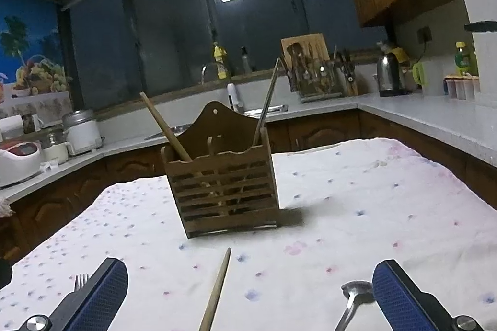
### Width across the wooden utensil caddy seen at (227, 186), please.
around 5.9 inches

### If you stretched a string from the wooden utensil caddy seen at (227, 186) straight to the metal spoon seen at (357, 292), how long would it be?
around 9.1 inches

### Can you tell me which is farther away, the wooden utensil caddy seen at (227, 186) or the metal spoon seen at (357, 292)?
the wooden utensil caddy

